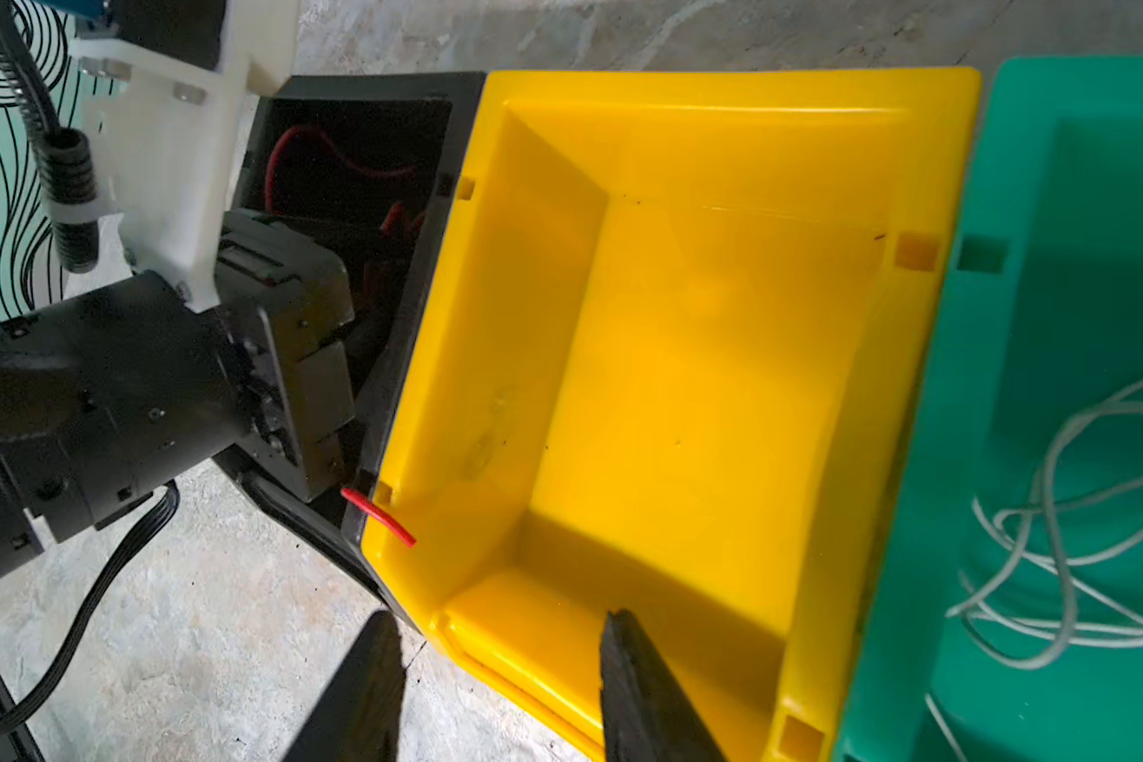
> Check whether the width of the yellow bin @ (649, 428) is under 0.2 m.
yep
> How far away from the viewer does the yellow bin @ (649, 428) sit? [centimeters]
about 20.9 cm
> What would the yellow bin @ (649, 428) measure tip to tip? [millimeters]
about 180 mm
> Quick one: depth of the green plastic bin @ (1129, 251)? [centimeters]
about 14.0 cm
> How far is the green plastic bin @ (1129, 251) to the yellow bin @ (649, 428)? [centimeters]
about 13.0 cm
